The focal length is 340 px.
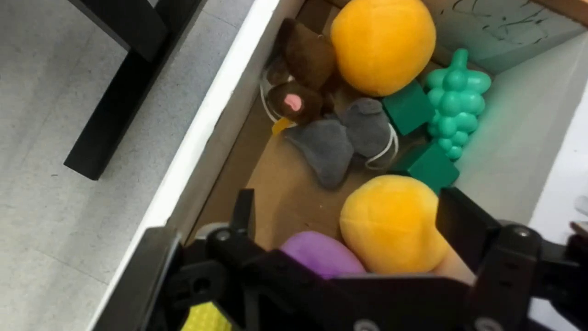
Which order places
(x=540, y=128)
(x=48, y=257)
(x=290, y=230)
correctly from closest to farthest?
(x=540, y=128) < (x=290, y=230) < (x=48, y=257)

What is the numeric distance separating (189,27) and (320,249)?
65.1 centimetres

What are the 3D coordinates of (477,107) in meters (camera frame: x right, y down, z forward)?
(0.124, -0.039, 0.226)

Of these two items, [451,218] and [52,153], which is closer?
[451,218]

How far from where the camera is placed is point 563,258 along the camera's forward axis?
0.112m

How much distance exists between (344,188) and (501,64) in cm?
13.5

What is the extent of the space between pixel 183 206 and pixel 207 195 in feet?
0.173

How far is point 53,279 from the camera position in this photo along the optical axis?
66.3cm

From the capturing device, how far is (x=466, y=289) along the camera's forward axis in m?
0.093

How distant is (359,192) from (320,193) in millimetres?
36

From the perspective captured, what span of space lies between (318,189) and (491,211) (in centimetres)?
10.8

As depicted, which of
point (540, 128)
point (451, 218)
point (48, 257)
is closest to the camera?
point (451, 218)

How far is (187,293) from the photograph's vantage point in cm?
9.1

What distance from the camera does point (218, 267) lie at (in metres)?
0.105

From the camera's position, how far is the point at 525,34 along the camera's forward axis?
0.646 ft

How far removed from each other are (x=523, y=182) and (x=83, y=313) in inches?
30.31

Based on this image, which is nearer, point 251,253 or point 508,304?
point 508,304

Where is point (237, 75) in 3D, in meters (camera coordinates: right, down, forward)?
(-0.029, -0.047, 0.175)

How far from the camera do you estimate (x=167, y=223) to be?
0.170 meters

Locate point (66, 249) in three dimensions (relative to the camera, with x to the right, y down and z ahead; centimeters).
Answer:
(-45.0, 16.6, 66.8)

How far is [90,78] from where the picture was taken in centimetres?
69.4

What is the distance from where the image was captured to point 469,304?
0.084 m

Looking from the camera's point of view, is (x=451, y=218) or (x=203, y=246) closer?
(x=203, y=246)
